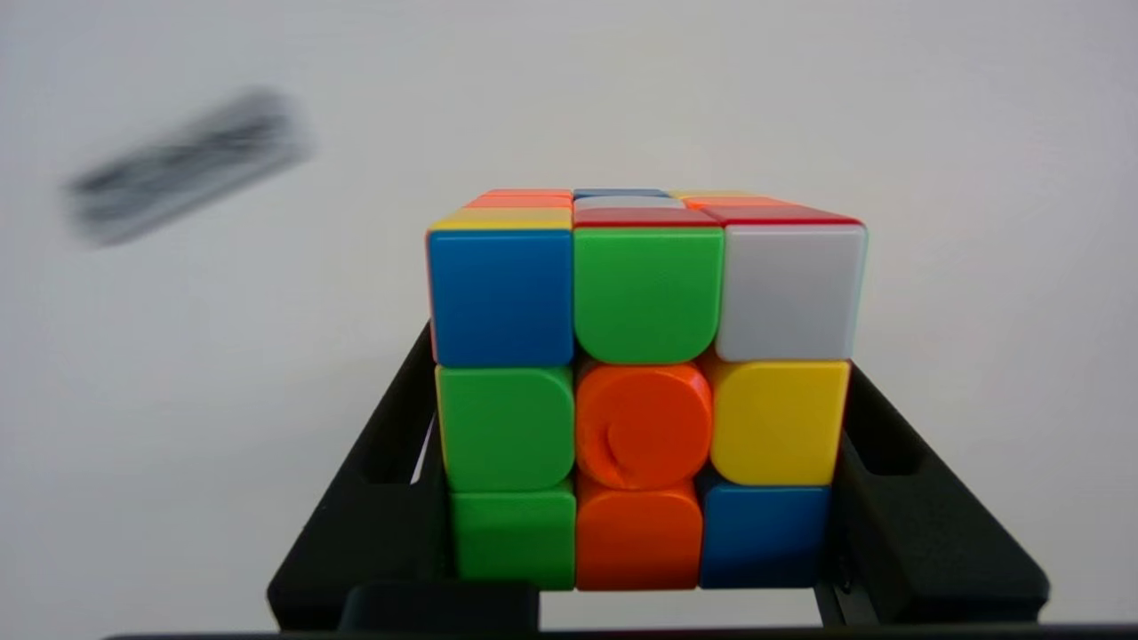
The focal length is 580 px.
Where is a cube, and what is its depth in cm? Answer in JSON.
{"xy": [503, 405], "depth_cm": 7.9}
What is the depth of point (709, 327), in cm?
7.7
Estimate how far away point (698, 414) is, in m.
0.080
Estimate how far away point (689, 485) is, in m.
0.087
